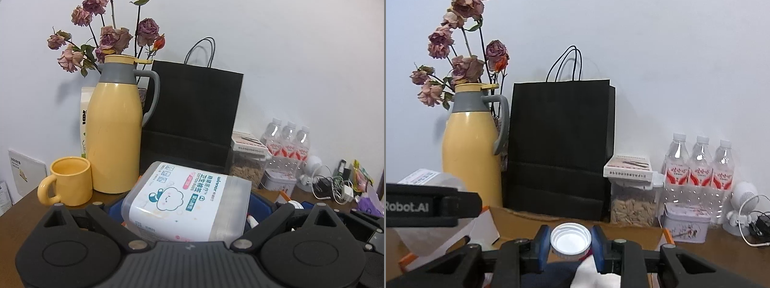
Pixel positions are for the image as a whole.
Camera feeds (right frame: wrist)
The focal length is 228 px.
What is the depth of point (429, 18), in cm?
69.5
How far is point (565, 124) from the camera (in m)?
0.504
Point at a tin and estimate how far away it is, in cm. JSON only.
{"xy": [686, 225], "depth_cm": 43.2}
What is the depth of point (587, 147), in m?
0.490
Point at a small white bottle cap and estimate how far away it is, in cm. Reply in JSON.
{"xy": [570, 238], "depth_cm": 13.2}
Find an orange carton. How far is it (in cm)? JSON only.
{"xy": [515, 221], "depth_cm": 40.6}
